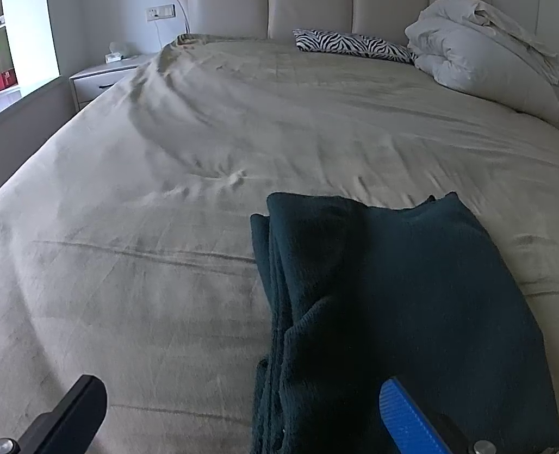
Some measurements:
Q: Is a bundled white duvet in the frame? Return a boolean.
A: true
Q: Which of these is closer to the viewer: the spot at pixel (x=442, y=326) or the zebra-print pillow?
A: the spot at pixel (x=442, y=326)
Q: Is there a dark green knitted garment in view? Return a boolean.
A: true
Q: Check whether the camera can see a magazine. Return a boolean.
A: false
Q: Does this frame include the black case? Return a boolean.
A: false
